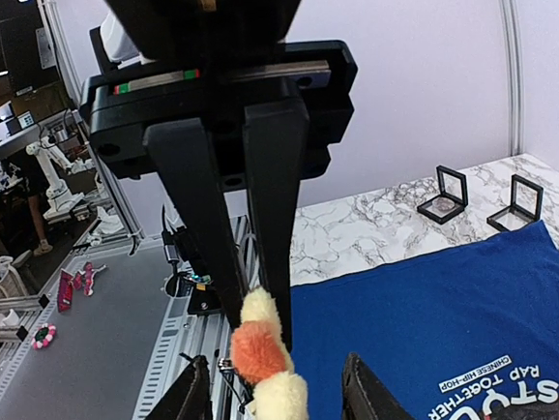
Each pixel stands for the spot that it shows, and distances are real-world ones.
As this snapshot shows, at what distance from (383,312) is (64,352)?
22.79 inches

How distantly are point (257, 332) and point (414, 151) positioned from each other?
741mm

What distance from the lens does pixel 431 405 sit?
0.287 m

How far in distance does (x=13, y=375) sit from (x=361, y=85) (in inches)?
37.53

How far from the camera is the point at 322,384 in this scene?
13.92 inches

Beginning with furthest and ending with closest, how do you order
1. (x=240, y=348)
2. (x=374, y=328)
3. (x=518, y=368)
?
1. (x=374, y=328)
2. (x=518, y=368)
3. (x=240, y=348)

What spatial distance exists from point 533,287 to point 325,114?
17.36 inches

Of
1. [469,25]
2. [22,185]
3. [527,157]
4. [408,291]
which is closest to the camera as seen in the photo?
[408,291]

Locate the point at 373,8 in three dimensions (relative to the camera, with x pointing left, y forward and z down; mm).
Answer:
(-198, 574, -413)

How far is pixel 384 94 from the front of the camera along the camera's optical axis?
26.12 inches

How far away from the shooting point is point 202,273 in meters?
0.574

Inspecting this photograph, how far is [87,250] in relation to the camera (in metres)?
0.881

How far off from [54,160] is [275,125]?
1.391 metres

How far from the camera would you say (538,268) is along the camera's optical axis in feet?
1.259

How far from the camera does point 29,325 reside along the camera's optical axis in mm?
596

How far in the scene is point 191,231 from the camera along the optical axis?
9.6 cm

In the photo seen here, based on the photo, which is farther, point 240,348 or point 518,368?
point 518,368

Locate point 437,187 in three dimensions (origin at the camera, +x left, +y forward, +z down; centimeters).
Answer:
(-34.5, 66.4, -4.8)

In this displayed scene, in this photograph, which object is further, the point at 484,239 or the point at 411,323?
the point at 484,239

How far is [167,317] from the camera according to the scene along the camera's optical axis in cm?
54.3

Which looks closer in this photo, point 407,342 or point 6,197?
point 407,342

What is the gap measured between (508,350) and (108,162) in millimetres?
430

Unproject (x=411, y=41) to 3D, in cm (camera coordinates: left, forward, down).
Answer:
(-28.6, 60.6, -35.9)
